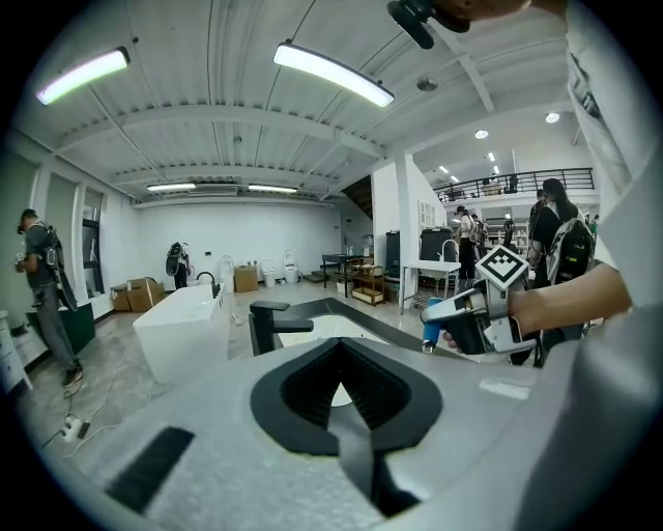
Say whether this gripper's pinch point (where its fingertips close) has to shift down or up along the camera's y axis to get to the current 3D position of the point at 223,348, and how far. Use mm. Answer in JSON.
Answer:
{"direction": "down", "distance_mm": 849}

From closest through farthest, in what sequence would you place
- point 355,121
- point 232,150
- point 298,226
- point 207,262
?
point 355,121, point 232,150, point 207,262, point 298,226

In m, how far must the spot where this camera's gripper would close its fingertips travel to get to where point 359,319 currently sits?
0.58

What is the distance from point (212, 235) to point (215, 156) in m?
2.44

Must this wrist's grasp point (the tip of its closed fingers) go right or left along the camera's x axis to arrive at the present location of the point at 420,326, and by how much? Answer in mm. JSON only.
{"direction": "right", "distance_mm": 1159}

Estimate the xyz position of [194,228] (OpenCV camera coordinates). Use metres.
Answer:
(-4.143, -0.984, 3.566)

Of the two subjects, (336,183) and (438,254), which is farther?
(336,183)

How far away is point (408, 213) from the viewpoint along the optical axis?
2.40 meters

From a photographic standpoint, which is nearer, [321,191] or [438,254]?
[438,254]

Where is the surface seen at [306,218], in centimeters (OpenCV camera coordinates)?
(-108.3, -156.2, 534.8)

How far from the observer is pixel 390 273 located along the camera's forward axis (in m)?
3.25

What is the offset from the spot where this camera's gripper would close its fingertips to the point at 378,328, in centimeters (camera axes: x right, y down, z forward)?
(15.3, 20.1, 45.7)

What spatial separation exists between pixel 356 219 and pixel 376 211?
2202 millimetres

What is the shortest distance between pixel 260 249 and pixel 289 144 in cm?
326.2

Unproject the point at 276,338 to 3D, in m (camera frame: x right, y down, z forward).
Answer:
(-0.225, 0.283, 0.526)

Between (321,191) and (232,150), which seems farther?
(321,191)

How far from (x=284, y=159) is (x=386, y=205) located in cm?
253.0

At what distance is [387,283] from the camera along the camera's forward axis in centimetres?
304.1

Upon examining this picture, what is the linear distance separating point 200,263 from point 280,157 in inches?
146.83

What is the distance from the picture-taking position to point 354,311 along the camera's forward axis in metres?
0.73

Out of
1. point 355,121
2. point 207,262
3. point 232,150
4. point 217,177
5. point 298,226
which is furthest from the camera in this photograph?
point 298,226

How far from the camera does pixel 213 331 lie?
1.10 meters

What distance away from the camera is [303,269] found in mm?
5484

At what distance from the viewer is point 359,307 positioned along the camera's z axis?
109.38 inches

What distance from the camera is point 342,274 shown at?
12.666 ft

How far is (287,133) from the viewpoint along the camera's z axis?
83.44 inches

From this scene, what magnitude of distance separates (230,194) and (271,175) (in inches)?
58.71
